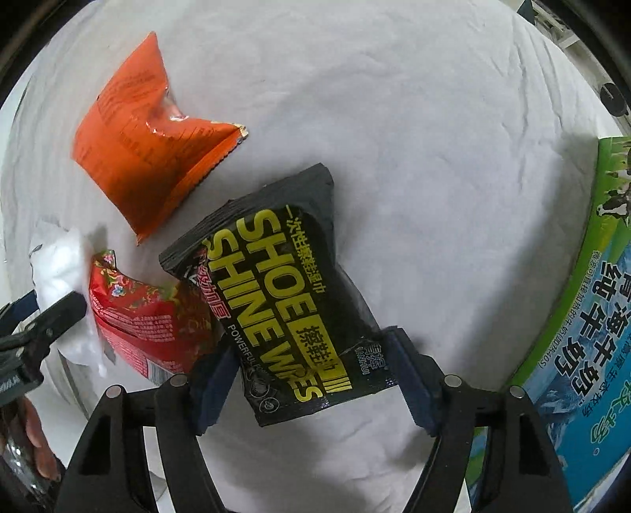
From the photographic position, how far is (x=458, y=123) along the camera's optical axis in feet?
0.30

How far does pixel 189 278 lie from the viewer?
3.76 inches

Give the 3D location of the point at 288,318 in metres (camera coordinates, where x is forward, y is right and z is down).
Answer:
(0.092, -0.010, 0.020)

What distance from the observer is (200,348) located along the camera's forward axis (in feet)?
0.40

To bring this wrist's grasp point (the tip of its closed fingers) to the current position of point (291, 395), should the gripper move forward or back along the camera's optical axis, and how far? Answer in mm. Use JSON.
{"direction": "back", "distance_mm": 27}

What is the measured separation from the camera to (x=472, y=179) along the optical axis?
99 millimetres

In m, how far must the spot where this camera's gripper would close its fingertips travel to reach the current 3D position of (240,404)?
0.09

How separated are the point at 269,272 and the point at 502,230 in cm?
12.3

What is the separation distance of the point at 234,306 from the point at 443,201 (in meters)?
0.11

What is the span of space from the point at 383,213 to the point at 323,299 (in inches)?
2.04

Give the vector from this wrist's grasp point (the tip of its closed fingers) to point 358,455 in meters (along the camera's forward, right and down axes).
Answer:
(0.027, 0.036, 0.120)

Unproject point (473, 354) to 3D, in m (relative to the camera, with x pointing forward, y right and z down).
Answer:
(0.122, 0.101, 0.054)

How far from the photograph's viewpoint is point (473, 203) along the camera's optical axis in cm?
10.2

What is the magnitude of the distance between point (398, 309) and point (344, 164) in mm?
79

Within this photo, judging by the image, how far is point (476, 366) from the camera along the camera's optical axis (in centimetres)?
12.4

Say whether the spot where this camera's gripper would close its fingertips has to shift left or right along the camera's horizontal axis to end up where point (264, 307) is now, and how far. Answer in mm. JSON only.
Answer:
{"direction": "left", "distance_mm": 20}

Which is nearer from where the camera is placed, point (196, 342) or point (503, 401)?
point (503, 401)

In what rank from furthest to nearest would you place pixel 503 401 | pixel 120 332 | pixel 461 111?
pixel 120 332
pixel 461 111
pixel 503 401

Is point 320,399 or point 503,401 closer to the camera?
point 503,401

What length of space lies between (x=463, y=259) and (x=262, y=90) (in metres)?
0.14

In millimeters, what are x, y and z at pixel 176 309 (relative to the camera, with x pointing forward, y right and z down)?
(120, -76, 23)

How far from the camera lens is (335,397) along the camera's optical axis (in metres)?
0.10

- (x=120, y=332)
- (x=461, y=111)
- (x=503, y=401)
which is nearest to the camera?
(x=503, y=401)

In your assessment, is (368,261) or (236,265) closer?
(236,265)

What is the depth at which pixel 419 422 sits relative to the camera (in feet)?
0.22

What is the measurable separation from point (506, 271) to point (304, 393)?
0.422ft

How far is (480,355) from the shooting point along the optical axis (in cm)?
12.2
